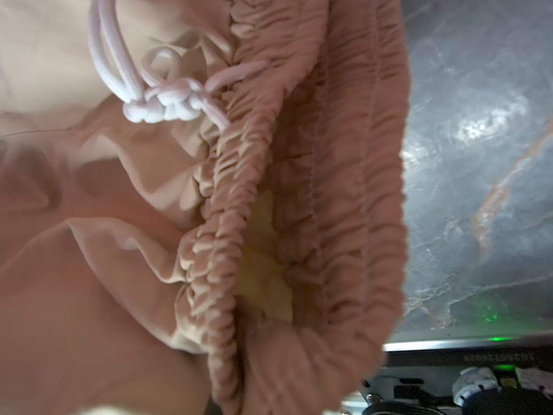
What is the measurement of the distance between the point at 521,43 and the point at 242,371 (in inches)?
5.88

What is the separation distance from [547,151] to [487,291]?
0.08 metres

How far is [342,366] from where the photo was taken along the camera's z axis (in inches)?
3.00

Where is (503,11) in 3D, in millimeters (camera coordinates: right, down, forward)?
(84, -69, 121)

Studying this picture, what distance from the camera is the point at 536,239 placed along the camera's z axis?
0.16 metres

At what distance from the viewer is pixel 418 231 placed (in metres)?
0.18

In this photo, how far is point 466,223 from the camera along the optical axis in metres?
0.17

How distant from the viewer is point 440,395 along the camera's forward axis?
0.625ft

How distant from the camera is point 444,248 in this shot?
0.18 meters

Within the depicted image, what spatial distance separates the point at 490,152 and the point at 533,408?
13.6cm

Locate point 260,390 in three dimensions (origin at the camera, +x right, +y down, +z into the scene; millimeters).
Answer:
(-4, 40, 71)

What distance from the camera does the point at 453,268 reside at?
183 millimetres

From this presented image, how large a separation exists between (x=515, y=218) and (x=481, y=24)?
0.09m

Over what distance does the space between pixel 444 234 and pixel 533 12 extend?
0.10 m

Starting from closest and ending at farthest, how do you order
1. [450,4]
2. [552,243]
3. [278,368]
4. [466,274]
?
[278,368] → [450,4] → [552,243] → [466,274]

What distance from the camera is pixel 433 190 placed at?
6.42 inches

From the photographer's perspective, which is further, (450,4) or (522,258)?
(522,258)

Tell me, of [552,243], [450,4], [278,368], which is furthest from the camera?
[552,243]

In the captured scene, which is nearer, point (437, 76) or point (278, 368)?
point (278, 368)

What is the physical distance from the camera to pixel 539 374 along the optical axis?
20.3 cm

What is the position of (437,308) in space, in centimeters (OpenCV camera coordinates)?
(9.8, 5.9, 20.1)

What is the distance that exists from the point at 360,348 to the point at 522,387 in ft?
0.56

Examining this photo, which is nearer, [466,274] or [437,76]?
[437,76]
